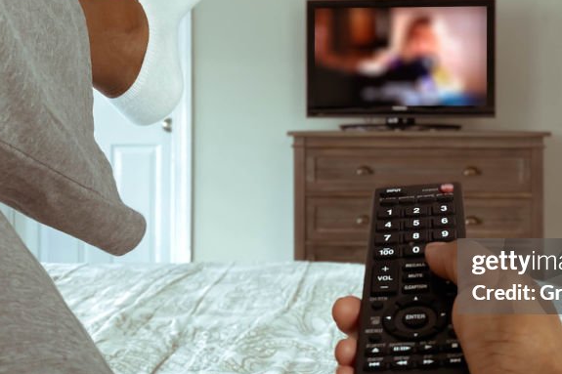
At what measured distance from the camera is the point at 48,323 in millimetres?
393

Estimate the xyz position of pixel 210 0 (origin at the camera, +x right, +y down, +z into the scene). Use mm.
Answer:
(-302, -810, 3185)

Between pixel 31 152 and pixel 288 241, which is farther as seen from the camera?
pixel 288 241

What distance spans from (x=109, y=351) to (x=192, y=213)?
2.34 m

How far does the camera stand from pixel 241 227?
127 inches

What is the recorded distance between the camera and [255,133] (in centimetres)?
319

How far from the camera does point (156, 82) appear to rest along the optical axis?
0.90 m

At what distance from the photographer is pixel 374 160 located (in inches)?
106

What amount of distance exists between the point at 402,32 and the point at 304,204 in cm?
84

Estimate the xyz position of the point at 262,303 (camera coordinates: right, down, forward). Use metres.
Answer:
(-0.03, 0.18, 1.17)

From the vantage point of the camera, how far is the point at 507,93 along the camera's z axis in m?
3.04

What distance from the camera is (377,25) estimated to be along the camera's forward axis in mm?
2946

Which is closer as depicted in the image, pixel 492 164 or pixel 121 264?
pixel 121 264

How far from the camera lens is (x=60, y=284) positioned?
134 cm

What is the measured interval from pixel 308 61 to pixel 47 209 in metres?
2.44

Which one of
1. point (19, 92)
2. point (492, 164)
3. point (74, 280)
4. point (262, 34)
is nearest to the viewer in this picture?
point (19, 92)

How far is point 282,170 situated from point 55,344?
281 cm

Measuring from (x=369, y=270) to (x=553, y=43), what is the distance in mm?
2758

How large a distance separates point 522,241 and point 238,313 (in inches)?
25.7

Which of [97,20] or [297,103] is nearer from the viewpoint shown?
[97,20]

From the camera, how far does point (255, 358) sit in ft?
2.86

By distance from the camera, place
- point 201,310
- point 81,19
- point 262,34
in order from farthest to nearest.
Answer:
point 262,34 → point 201,310 → point 81,19

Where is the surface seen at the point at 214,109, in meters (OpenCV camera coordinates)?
(-0.29, -0.34, 3.21)
